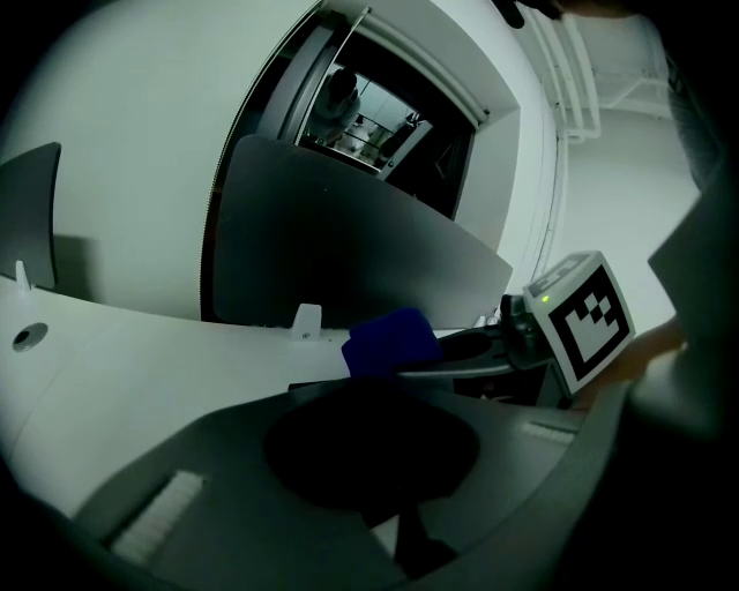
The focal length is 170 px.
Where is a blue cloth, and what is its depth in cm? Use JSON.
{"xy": [401, 337], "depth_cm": 15.1}
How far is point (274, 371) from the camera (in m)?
0.187
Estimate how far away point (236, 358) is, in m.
0.178
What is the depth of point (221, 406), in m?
0.119
